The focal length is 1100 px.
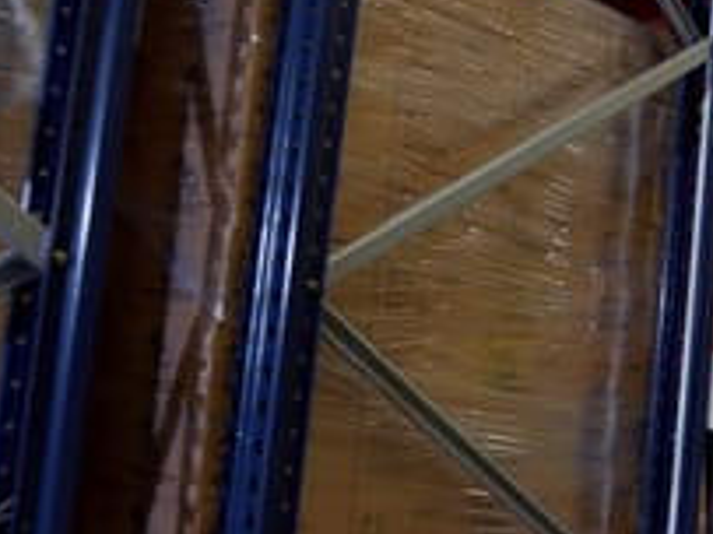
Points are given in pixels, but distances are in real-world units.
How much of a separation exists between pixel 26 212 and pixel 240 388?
45cm

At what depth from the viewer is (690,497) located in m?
2.82

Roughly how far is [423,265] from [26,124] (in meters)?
0.78

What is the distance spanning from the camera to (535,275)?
2.48 metres

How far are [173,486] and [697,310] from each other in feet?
4.77

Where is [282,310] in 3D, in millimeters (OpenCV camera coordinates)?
(-117, 74, 1922)

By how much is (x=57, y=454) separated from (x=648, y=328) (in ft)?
5.18

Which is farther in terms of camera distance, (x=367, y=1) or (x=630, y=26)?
(x=630, y=26)

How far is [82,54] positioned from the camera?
6.12ft

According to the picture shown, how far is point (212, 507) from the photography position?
201 centimetres

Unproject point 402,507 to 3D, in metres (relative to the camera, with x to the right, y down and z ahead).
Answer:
(0.10, 0.49, 2.26)

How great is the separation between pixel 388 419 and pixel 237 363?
385 millimetres

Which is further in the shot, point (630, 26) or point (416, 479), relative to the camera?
point (630, 26)

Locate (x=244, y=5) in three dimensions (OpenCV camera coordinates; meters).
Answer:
(-0.20, -0.48, 2.06)

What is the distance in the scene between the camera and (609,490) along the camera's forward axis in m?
2.77

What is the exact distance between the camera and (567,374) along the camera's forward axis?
8.53ft

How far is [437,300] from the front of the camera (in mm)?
2283

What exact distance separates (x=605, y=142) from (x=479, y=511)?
0.94 metres

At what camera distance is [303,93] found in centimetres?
195

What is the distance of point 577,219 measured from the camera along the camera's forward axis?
8.49 feet

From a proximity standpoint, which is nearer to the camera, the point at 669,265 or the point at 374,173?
the point at 374,173
